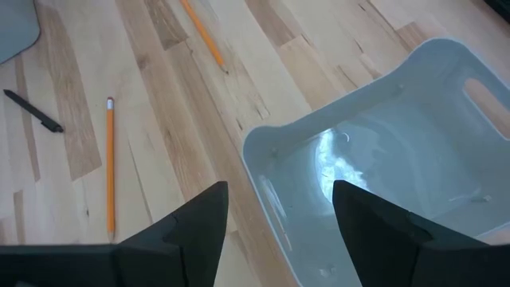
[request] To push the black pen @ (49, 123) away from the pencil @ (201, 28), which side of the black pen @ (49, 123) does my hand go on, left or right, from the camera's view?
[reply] right
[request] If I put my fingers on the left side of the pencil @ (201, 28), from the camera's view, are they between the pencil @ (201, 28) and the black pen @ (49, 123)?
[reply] yes
